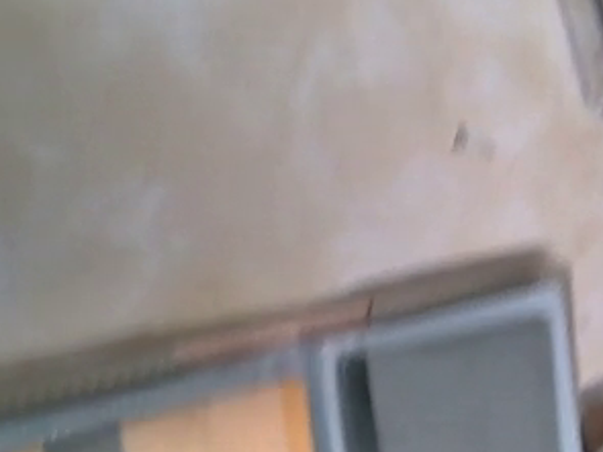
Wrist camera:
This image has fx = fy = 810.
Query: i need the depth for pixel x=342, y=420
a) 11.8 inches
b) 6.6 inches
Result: b) 6.6 inches
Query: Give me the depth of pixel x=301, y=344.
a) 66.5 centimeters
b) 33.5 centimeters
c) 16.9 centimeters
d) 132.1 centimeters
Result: c) 16.9 centimeters
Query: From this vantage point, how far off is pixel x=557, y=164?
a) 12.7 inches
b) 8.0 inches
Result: b) 8.0 inches
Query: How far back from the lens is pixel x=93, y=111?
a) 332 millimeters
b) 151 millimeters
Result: b) 151 millimeters
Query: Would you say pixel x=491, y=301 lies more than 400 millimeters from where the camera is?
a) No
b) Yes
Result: a) No
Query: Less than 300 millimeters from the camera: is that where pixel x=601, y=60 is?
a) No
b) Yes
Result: b) Yes
